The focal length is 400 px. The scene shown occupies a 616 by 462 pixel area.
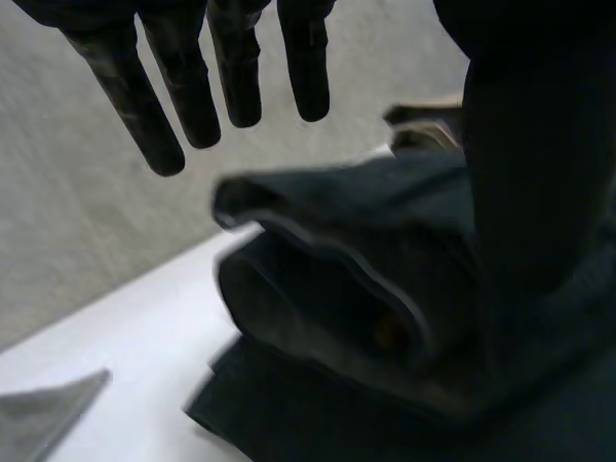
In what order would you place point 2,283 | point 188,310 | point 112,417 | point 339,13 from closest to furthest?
point 112,417
point 188,310
point 2,283
point 339,13

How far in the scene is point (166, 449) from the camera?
0.22 meters

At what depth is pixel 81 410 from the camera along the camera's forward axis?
0.916 feet

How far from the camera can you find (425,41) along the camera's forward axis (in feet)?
3.06

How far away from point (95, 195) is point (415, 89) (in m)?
0.70

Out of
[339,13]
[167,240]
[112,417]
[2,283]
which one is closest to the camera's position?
[112,417]

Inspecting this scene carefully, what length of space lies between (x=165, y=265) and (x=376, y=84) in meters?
0.57

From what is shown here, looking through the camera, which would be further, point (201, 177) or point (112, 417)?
point (201, 177)

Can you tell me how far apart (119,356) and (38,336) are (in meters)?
0.26

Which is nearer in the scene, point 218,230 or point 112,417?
point 112,417

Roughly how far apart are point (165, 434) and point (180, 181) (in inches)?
18.16

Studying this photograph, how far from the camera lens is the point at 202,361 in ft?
0.94

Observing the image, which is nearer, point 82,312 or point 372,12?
point 82,312

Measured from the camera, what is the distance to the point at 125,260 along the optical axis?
0.59 meters

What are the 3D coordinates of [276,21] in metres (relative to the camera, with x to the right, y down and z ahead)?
(-0.055, -0.368, 0.708)

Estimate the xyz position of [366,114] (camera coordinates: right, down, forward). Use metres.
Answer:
(0.121, -0.243, 0.841)

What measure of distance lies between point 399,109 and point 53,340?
0.51 meters

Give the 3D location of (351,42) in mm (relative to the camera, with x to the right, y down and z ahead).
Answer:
(88, -379, 810)

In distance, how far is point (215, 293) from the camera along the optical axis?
407mm

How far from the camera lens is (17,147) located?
511 millimetres

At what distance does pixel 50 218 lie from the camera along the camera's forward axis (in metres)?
0.54

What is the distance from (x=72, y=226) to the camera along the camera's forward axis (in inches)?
21.65

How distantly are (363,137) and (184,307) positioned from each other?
0.57 meters
